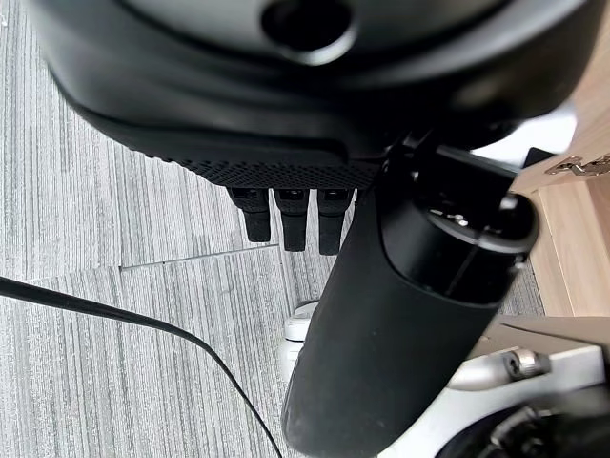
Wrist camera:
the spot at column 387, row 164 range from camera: 6 centimetres
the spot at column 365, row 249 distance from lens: 7 centimetres
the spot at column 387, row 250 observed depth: 6 centimetres
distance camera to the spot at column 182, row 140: 6 centimetres
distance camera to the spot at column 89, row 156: 40 centimetres
